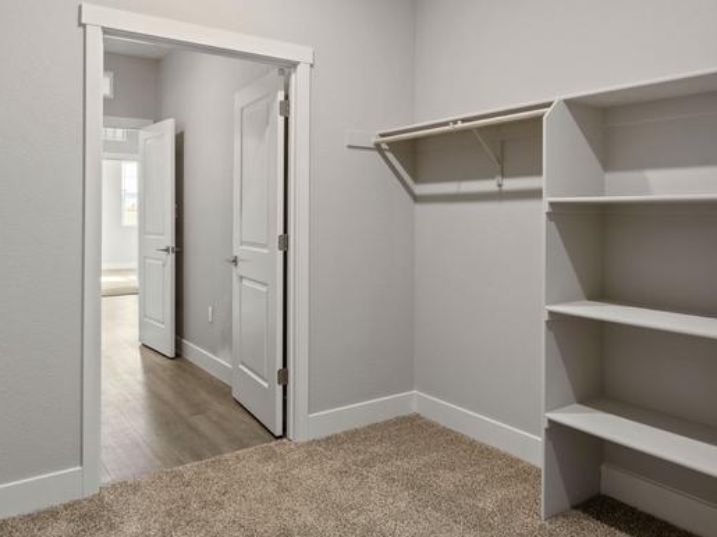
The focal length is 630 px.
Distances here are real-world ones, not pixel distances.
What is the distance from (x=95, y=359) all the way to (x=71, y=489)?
0.54m

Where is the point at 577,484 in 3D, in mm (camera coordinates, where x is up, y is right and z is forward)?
(-913, 930, 2635)

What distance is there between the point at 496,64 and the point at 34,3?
2065 millimetres

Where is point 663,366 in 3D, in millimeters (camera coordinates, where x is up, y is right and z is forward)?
(-401, 1237, 2434)

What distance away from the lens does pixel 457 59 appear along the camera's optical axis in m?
3.46

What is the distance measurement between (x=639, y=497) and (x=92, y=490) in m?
2.33

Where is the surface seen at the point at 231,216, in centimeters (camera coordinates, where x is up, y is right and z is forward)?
(39, -87, 474)

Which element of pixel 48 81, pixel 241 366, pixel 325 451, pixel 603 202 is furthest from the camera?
pixel 241 366

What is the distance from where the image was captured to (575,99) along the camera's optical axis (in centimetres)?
237

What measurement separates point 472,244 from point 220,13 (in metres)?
1.73

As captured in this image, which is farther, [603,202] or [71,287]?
[71,287]

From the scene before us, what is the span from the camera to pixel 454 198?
3529 mm

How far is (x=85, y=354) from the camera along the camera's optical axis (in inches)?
118

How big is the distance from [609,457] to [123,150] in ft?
33.5

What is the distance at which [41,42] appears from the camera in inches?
111

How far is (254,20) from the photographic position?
3.28 metres

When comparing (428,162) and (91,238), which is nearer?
(91,238)

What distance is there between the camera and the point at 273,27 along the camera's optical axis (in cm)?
333

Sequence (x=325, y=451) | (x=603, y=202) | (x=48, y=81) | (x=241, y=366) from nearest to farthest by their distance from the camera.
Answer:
1. (x=603, y=202)
2. (x=48, y=81)
3. (x=325, y=451)
4. (x=241, y=366)

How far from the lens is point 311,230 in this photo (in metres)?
3.53

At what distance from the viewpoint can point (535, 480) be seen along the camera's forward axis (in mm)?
2891

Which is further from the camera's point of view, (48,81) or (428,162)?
(428,162)

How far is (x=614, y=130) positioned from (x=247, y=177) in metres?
2.41
